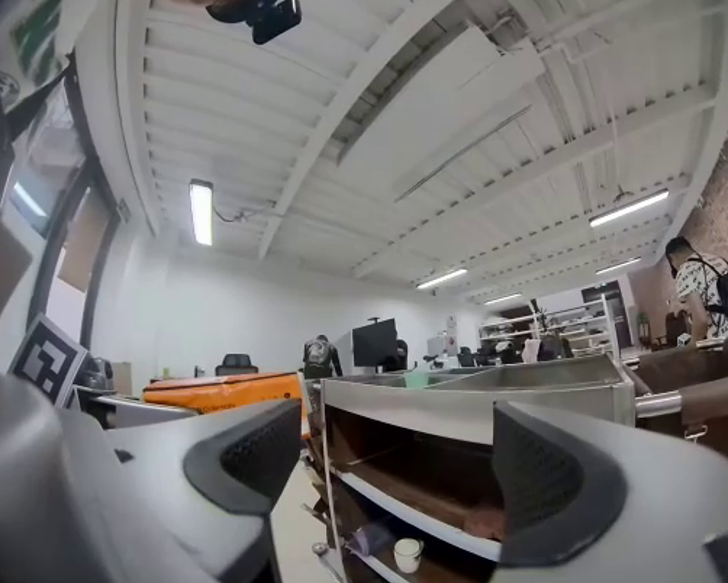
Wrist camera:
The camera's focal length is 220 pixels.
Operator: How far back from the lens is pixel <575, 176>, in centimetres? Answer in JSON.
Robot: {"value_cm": 175.6}
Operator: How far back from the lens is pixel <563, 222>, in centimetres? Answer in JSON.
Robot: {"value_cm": 268.6}
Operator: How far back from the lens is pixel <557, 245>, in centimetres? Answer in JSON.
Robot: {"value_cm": 329.2}
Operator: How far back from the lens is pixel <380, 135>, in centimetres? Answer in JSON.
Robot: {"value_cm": 137.1}
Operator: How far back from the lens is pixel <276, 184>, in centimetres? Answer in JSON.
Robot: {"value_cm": 224.3}
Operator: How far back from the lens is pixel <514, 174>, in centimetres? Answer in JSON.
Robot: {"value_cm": 190.8}
